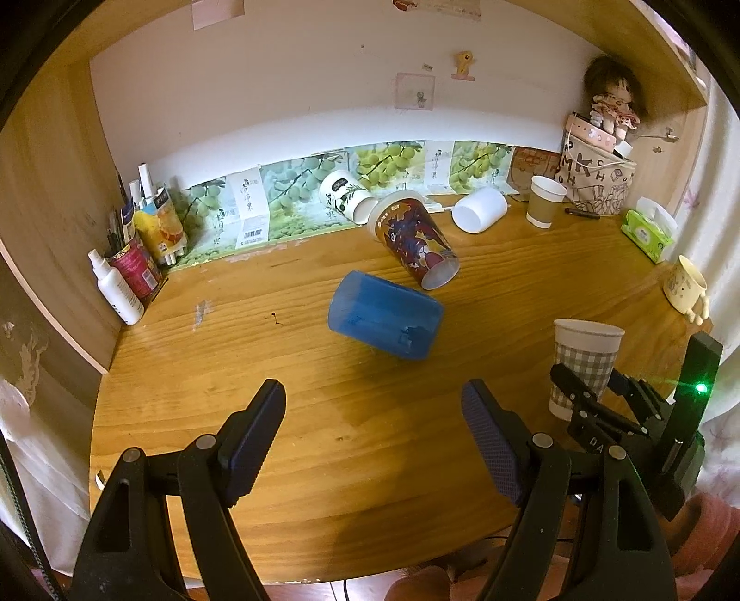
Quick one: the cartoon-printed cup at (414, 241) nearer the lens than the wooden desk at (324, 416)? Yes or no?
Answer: No.
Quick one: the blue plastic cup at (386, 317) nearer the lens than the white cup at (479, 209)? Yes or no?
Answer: Yes.
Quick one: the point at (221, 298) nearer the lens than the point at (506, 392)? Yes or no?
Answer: No.
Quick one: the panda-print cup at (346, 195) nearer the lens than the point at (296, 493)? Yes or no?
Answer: No.
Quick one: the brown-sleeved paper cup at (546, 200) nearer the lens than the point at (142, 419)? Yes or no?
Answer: No.
